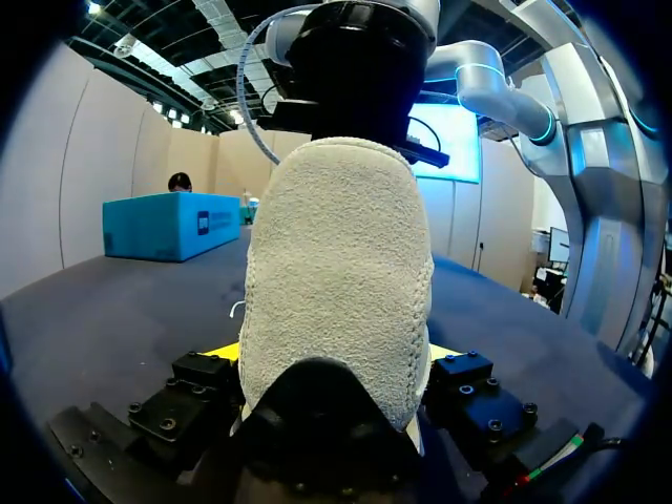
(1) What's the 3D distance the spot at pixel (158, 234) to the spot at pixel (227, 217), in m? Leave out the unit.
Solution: 0.263
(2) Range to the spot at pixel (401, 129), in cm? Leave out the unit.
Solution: 12.1
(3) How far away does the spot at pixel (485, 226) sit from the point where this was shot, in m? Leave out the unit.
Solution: 2.045
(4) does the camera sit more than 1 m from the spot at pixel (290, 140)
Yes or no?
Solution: Yes.
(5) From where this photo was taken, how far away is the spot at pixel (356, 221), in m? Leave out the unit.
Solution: 0.075
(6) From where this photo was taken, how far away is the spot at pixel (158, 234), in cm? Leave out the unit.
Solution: 35.3
